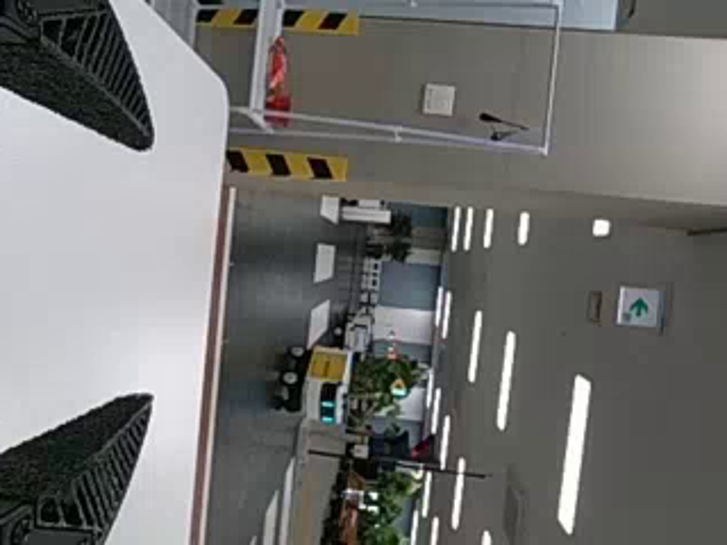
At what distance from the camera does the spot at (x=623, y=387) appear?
I'd say 343.8 cm.
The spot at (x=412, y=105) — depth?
Looks like 211.1 cm.
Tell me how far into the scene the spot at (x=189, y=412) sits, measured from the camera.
It's 60.8 cm away.
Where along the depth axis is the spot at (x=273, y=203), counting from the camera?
417.9 cm, roughly.
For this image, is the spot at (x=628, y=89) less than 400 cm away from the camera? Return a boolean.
true
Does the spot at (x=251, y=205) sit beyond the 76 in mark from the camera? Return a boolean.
true
